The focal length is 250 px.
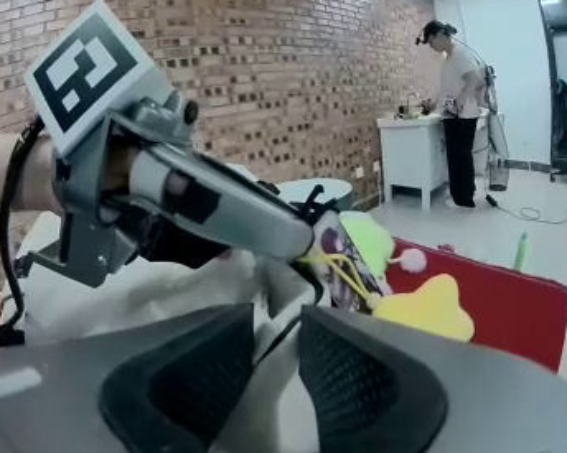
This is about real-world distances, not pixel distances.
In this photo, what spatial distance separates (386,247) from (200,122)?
1.276 metres

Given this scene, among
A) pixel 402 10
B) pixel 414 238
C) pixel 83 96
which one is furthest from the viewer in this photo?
pixel 402 10

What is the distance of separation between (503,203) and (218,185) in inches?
104.10

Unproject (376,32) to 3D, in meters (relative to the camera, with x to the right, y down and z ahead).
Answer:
(0.888, -1.768, 1.801)

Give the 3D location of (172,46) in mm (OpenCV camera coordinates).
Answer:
(-598, -934, 1037)

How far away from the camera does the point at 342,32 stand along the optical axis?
5.238 ft

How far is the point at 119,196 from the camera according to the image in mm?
127

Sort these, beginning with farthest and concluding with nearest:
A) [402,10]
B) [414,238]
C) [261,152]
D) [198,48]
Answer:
1. [402,10]
2. [414,238]
3. [261,152]
4. [198,48]

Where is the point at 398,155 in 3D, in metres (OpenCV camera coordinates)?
(1.029, -0.609, 2.048)

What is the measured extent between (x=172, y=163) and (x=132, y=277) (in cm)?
16.0

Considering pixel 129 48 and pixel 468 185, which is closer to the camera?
pixel 129 48

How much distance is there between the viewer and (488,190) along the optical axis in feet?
6.891

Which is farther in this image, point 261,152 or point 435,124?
point 435,124

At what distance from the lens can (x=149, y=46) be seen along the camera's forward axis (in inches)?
38.45

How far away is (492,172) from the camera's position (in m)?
2.197

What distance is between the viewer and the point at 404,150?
1.984m

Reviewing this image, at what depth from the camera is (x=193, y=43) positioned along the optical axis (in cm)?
109.0

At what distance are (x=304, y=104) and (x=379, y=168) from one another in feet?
3.432

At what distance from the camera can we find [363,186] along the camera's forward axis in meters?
2.145

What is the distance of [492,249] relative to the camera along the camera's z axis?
1369 mm

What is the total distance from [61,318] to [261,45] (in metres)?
1.649

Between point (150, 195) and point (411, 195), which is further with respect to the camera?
point (411, 195)

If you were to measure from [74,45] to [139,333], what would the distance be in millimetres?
139
